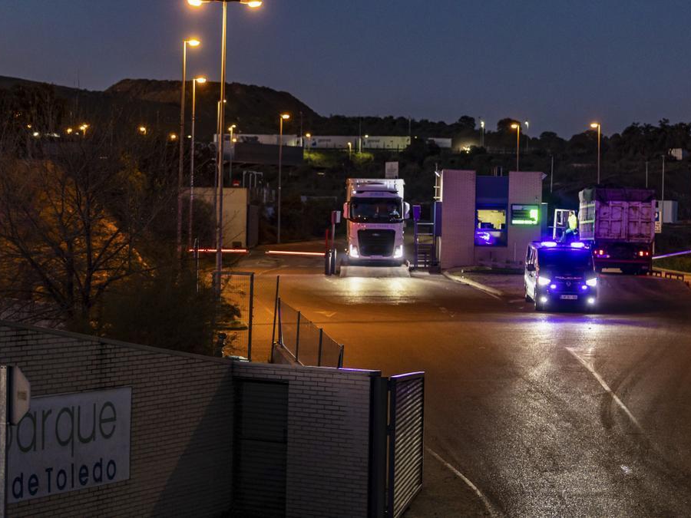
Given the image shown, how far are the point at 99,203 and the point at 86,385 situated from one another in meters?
10.4

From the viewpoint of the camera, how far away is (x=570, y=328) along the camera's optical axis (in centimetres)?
2875

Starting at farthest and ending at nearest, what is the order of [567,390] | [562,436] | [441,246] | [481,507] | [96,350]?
[441,246], [567,390], [562,436], [481,507], [96,350]

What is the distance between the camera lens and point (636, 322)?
30.2m

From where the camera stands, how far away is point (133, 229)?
2030 centimetres

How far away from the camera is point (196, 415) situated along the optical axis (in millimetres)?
11655

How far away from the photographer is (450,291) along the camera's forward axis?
4078 centimetres

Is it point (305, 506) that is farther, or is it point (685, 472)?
point (685, 472)

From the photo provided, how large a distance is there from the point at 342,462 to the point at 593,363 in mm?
12148

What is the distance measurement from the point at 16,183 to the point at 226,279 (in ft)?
15.6

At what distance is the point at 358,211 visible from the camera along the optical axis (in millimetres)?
46218

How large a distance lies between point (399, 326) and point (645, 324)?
7.34 metres

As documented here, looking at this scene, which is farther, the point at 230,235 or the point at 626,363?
the point at 230,235

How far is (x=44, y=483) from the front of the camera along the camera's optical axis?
32.0 feet

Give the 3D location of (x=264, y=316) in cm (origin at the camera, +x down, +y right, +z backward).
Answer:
(173, -243, -3048)

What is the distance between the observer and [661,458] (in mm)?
14510

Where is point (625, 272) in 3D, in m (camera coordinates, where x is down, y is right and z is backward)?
(0.67, 13.49, -49.39)

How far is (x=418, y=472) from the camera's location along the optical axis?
12.9m

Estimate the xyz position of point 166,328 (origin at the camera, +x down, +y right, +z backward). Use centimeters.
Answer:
(104, -270, -1524)

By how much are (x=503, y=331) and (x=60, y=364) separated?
19.0 m

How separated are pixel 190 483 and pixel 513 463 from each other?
4907mm

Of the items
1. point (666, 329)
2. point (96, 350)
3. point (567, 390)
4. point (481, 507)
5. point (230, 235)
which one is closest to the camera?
point (96, 350)

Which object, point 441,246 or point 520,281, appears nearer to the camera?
point 520,281
